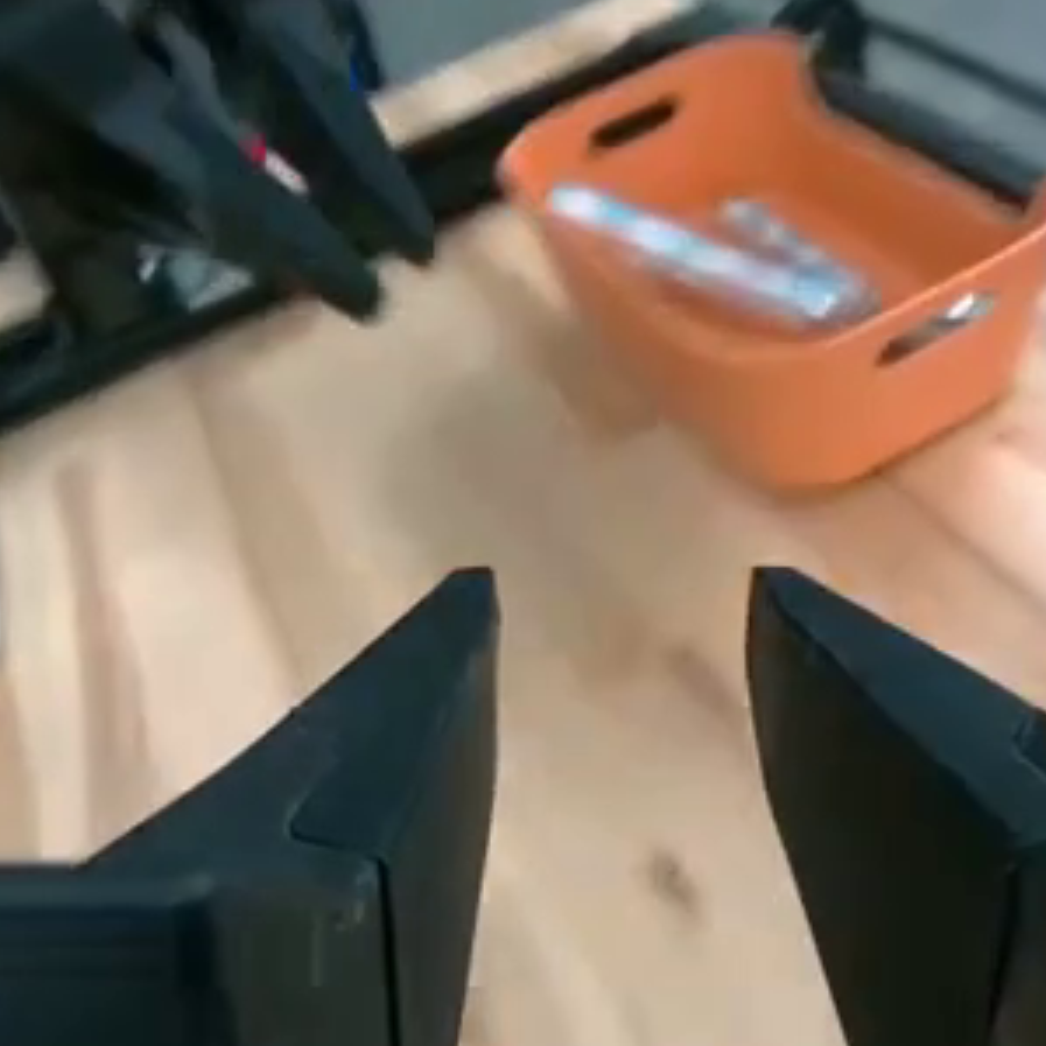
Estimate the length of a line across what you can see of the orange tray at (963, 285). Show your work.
True span ≈ 21.9 cm
Opposite edges: (527, 132), (1010, 379)
Span in pixels = √((1010 - 527)² + (379 - 132)²) = 542 px
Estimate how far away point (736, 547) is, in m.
0.395
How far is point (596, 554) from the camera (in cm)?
40.8
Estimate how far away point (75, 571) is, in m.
0.469
